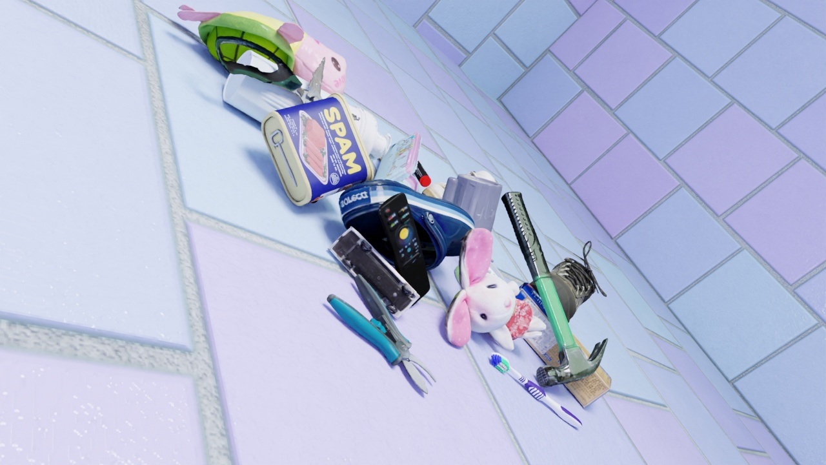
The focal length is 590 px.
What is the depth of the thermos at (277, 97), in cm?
80.3
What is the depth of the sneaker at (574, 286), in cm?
106.3
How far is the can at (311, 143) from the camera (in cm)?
69.5
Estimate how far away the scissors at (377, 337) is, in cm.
62.1
